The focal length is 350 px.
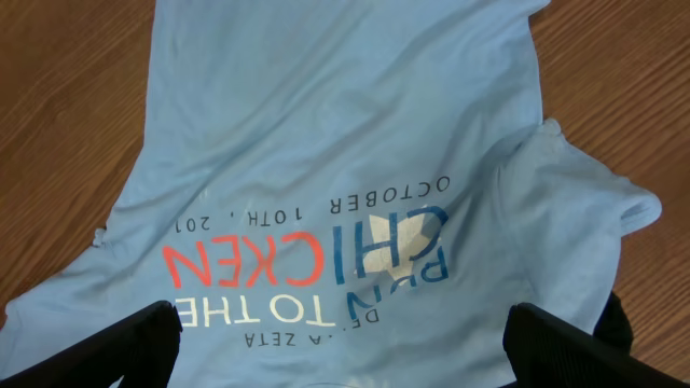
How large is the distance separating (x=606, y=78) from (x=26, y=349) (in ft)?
2.270

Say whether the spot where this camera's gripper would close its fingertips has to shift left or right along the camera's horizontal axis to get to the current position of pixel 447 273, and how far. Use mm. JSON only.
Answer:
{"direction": "right", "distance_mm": 107}

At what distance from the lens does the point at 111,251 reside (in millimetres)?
390

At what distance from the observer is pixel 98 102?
384 millimetres

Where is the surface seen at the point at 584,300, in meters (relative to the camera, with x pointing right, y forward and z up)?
(0.221, 0.314, -0.098)

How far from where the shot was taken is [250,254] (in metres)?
0.376

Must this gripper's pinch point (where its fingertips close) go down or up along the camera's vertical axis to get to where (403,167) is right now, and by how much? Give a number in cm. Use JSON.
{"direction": "up", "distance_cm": 6.0}

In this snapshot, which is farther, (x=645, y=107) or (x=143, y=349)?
(x=645, y=107)

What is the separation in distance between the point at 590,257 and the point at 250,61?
1.235ft

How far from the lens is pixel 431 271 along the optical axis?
0.355m

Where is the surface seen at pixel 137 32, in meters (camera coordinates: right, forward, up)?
(-0.222, 0.376, 0.173)

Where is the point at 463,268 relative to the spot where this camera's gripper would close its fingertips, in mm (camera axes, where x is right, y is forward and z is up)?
(120, 250, -41)

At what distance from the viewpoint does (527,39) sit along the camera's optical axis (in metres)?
0.334

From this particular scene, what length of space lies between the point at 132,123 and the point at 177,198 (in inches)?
3.82

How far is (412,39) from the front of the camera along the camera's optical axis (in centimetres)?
35.0

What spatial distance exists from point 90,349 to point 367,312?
0.326 metres

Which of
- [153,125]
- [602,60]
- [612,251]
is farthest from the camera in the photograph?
[153,125]

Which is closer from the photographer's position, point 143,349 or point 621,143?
point 143,349

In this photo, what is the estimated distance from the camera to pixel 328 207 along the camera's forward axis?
0.366 m

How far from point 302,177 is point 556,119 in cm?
25.8

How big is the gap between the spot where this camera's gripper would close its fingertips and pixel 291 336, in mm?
311

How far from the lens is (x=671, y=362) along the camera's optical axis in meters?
0.339

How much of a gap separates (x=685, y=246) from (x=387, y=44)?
0.348m

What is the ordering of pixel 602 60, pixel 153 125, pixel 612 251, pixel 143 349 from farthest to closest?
pixel 153 125 → pixel 602 60 → pixel 612 251 → pixel 143 349

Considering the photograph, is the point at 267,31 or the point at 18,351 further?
the point at 18,351

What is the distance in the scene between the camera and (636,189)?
1.015ft

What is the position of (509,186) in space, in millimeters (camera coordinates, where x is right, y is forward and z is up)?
(156, 323, 5)
